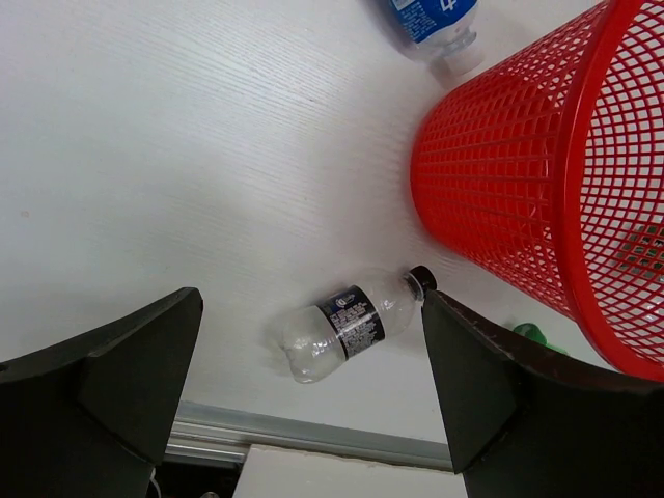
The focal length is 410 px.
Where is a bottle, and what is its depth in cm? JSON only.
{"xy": [324, 334], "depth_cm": 33.9}
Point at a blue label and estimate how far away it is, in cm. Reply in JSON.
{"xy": [422, 18], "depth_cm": 32.2}
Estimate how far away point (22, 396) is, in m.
0.063
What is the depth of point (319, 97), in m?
0.348
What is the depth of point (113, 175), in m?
0.315
